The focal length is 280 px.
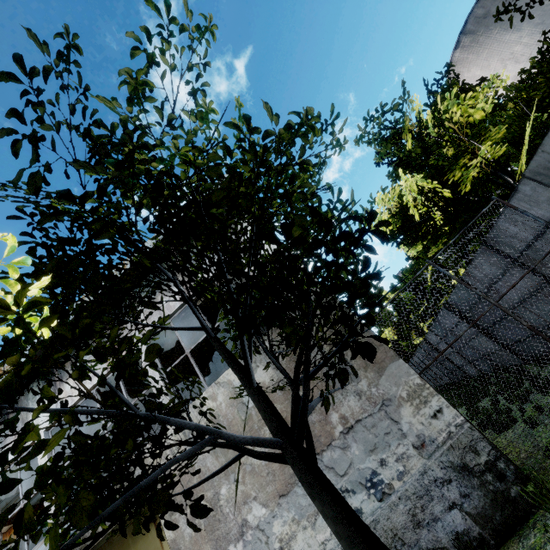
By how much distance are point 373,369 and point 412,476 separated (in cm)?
192

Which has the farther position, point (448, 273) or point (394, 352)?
point (448, 273)

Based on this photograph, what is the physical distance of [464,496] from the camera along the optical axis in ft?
15.4

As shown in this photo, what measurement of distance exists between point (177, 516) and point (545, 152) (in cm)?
1043

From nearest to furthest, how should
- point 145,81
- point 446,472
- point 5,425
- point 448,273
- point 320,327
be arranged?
point 5,425, point 145,81, point 320,327, point 446,472, point 448,273

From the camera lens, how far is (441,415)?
5223 millimetres

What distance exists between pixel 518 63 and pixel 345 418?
85551 millimetres

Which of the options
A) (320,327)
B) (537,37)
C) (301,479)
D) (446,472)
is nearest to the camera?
(301,479)

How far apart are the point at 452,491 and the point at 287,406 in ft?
10.7

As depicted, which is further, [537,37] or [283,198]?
[537,37]

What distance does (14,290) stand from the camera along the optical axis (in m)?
2.33

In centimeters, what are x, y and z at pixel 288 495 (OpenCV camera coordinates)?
(27, 446, 557)

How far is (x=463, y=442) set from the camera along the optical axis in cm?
496

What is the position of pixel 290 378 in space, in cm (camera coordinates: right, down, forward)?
(24, 163, 432)

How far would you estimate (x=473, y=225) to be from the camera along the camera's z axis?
9.16 metres

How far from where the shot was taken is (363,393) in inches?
229

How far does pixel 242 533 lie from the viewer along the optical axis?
220 inches

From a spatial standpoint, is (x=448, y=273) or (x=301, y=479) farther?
(x=448, y=273)

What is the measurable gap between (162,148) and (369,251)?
7.99ft

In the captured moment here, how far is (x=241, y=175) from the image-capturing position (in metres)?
2.73

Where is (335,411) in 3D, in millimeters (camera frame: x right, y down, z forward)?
(1292, 2904, 5863)

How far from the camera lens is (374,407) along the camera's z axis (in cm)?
564

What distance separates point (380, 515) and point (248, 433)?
9.58ft
